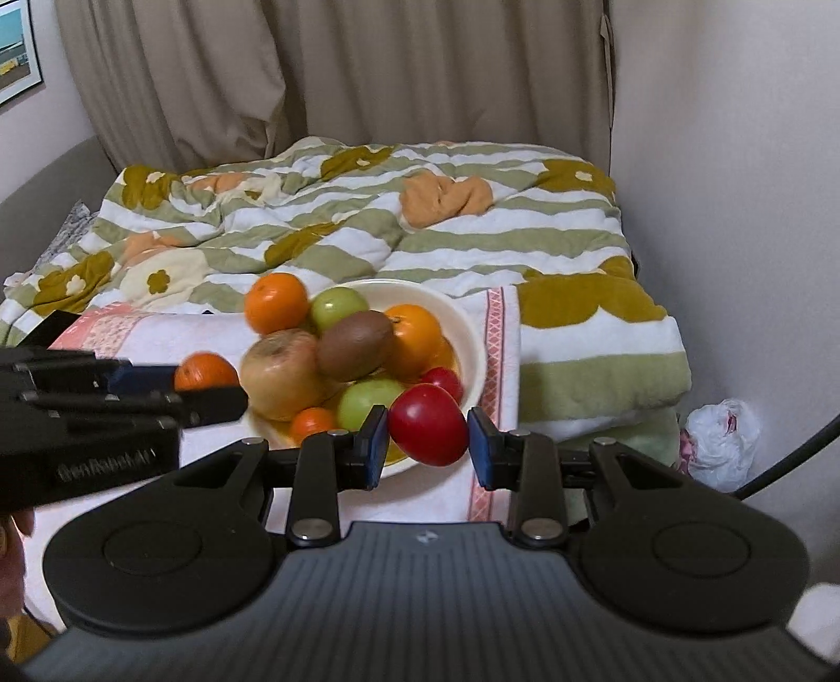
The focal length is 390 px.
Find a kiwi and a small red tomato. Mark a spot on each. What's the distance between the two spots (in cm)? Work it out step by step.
Kiwi: pixel (357, 344), depth ≈ 25.4 cm
Small red tomato: pixel (427, 425), depth ≈ 12.8 cm
Offset across the image ≈ 4.9 cm
Depth offset = 25.4 - 12.8 = 12.6 cm
Straight-line distance = sqrt(offset across the image^2 + depth offset^2) = sqrt(4.9^2 + 12.6^2) = 13.5 cm
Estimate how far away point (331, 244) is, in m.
0.739
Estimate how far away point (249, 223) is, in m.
0.918
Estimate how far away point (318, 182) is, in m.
1.102
